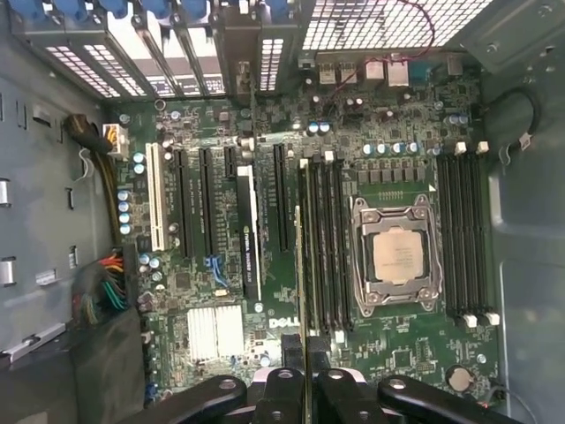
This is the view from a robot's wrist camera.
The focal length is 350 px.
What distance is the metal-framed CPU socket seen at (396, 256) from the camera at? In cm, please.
About 29.8 cm.
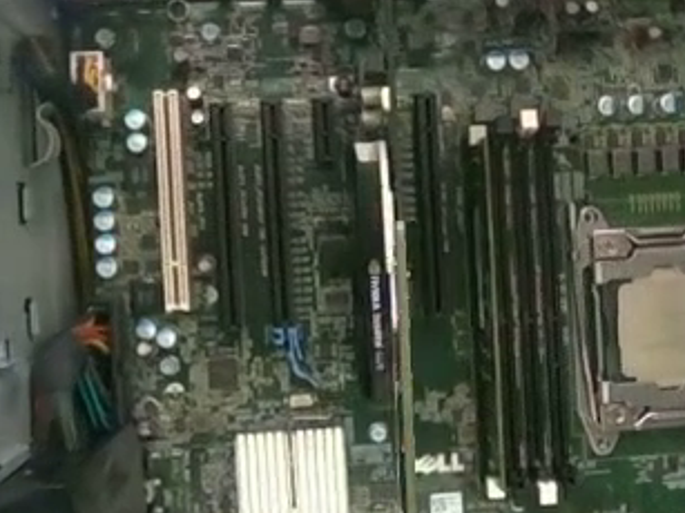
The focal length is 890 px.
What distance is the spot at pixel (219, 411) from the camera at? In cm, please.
About 35.6 cm.
